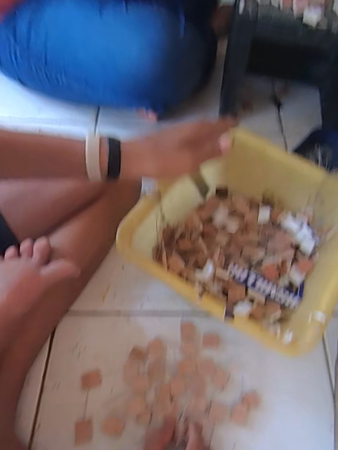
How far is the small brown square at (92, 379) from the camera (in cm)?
38.9
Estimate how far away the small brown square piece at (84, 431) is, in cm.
36.3
